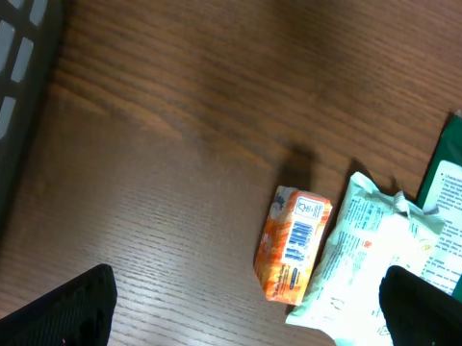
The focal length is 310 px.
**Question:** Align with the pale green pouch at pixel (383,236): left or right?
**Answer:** right

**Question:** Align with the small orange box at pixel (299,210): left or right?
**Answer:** right

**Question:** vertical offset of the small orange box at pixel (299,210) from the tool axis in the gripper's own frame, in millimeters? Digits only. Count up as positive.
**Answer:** -40

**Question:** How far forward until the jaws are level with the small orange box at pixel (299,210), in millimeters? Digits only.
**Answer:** 101

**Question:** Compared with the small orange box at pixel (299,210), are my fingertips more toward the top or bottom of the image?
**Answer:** bottom

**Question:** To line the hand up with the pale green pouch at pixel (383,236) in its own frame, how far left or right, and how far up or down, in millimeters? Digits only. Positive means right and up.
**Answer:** (104, -74)

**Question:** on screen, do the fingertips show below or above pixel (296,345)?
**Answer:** above

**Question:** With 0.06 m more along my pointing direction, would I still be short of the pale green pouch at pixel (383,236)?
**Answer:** yes

